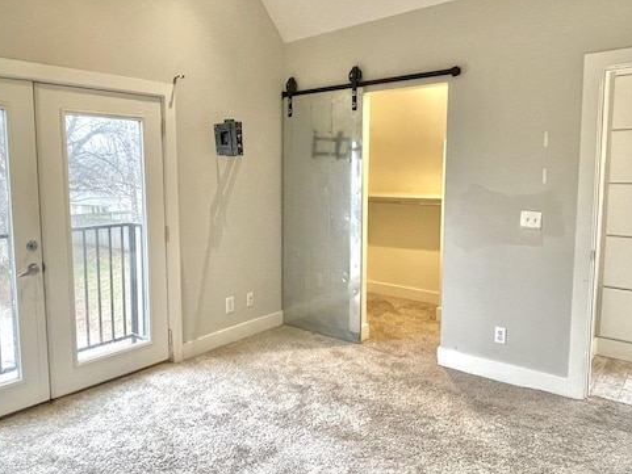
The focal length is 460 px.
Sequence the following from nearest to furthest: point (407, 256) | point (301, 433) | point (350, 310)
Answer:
1. point (301, 433)
2. point (350, 310)
3. point (407, 256)

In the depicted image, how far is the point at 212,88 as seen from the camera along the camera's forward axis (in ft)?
11.7

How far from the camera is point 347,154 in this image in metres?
3.87

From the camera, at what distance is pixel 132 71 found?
3018 millimetres

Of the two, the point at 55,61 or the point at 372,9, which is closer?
the point at 55,61

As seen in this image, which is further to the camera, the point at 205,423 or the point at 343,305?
the point at 343,305

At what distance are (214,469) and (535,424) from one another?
1.83 m

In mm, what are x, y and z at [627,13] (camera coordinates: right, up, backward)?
(1770, 1281, -2724)

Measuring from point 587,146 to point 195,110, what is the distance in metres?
2.67

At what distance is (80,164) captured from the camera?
2844 millimetres

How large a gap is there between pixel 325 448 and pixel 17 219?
2167 millimetres

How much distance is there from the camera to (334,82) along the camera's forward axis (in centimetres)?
392

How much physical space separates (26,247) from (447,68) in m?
3.05

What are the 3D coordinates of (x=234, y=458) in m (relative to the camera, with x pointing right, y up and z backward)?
(-0.42, -1.13, -2.37)

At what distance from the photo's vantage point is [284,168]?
4.29m

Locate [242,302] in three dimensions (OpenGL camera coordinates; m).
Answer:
(-0.66, -0.58, -4.07)

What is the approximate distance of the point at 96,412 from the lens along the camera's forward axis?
276 cm

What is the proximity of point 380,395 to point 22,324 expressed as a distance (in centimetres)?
228

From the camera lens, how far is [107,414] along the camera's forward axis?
9.01ft

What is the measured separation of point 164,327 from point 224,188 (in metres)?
1.20

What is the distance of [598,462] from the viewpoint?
96.9 inches

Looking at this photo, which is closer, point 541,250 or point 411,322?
point 541,250

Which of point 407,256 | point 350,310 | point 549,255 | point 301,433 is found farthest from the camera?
point 407,256
